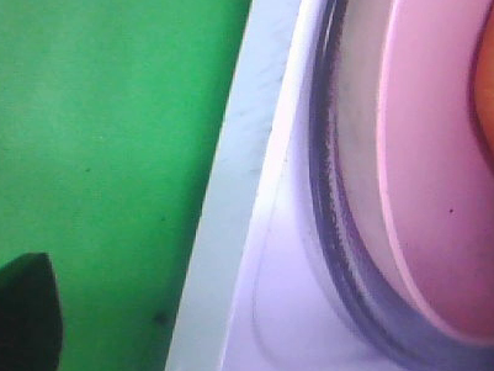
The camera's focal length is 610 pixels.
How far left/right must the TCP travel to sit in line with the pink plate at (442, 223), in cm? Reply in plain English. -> The left/right displacement of the pink plate at (442, 223) relative to the tool tip is 6.4 cm right.
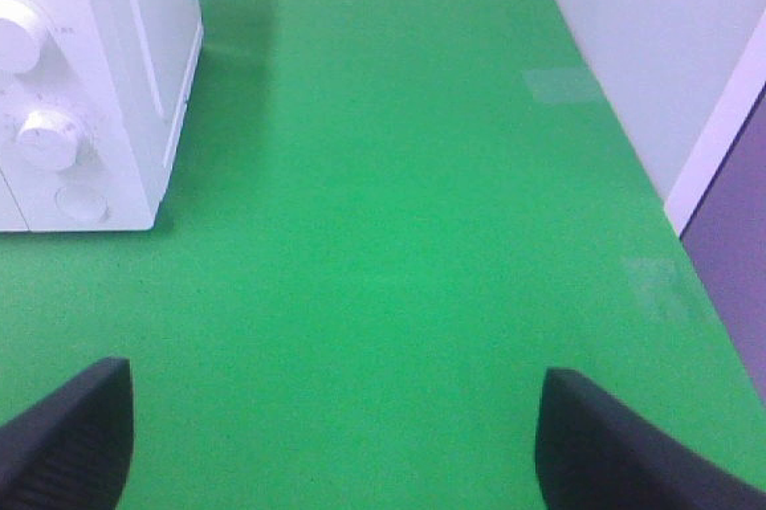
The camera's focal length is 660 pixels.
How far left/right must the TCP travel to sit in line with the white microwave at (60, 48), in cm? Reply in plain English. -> The left/right displacement of the white microwave at (60, 48) relative to the tool tip is 15.7 cm left.
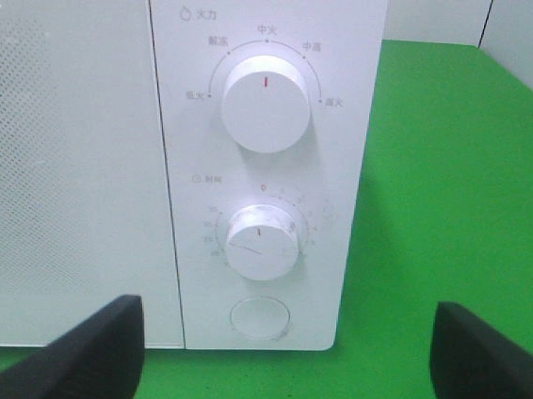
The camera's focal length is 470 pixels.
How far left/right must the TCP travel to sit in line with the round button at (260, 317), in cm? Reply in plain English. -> The left/right displacement of the round button at (260, 317) relative to the tool tip is 1.7 cm left.
